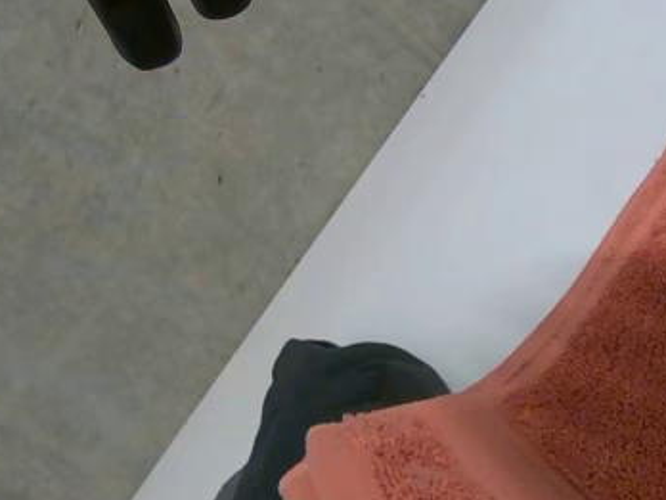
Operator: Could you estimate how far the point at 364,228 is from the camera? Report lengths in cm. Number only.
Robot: 58.7
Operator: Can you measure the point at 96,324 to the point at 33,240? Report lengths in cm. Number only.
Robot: 8.6
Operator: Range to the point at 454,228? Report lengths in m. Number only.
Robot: 0.440
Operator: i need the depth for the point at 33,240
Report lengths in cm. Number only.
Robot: 64.1
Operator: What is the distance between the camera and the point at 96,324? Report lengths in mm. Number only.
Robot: 664
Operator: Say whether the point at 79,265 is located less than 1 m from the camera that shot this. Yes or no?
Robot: Yes.
